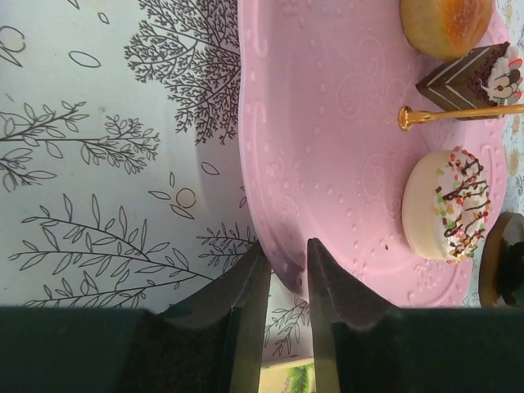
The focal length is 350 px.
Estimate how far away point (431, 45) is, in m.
0.19
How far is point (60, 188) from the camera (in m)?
0.10
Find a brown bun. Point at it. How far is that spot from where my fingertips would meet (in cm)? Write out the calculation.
Where the fingertips would meet: at (289, 244), depth ≈ 14.9 cm
Brown bun: at (445, 24), depth ≈ 17.4 cm
Forward = object depth - fingertip depth = 17.4 - 14.9 = 2.5 cm
Right of the fingertips ≈ 7.7 cm
Down from the fingertips ≈ -10.7 cm
Total distance = sqrt(forward^2 + right^2 + down^2) = sqrt(2.5^2 + 7.7^2 + (-10.7)^2) = 13.4 cm
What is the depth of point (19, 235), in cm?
9.5
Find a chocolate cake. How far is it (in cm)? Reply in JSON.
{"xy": [475, 82], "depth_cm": 19.1}
